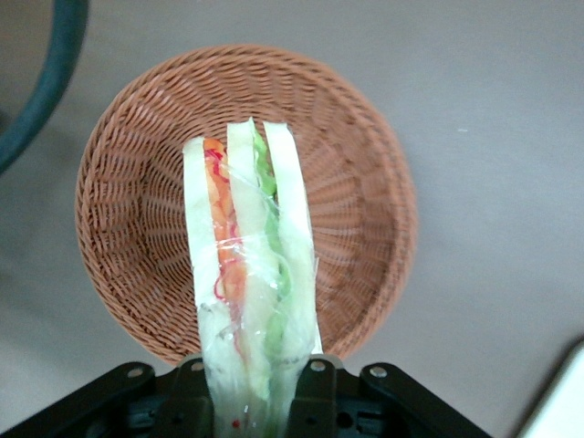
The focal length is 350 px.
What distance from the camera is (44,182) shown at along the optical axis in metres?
0.37

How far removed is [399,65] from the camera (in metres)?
0.31

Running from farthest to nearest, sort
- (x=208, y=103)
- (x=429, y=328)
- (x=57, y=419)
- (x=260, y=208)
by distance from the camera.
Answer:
(x=429, y=328) > (x=208, y=103) > (x=260, y=208) > (x=57, y=419)

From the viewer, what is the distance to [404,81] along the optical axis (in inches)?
12.43

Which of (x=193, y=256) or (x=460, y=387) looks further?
(x=460, y=387)

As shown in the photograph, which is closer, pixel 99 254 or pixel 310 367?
pixel 310 367

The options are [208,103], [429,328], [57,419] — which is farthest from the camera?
[429,328]

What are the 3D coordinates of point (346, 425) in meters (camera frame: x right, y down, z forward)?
(0.016, 0.061, 0.106)

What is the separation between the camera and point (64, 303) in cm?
39.0

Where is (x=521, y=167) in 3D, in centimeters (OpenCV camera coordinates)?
(20.7, -5.1, 32.0)

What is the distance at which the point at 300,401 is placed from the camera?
9.2 cm

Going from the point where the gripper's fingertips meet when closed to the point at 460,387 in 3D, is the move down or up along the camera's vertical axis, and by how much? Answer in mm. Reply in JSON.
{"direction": "down", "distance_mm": 117}

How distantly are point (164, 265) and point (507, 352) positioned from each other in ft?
1.17

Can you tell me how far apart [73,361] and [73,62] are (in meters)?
0.32

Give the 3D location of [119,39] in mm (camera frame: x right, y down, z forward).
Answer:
(-165, -174, 332)

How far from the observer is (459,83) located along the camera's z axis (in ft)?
1.02

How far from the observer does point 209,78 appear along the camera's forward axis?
0.29 metres

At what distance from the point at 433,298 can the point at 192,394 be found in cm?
30.4

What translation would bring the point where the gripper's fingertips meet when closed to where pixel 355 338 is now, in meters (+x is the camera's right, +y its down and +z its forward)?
(0.065, 0.047, 0.141)

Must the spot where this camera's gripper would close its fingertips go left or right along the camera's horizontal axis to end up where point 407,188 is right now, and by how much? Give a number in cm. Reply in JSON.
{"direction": "right", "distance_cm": 10.0}

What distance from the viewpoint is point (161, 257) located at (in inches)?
13.97

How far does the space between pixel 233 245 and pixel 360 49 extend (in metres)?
0.26

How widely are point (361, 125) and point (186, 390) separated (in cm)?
22.7

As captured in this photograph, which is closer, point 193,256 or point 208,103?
point 193,256

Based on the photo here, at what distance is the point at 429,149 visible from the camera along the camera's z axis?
0.32m

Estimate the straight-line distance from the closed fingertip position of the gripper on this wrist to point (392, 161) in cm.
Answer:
17.3

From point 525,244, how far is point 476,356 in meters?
0.12
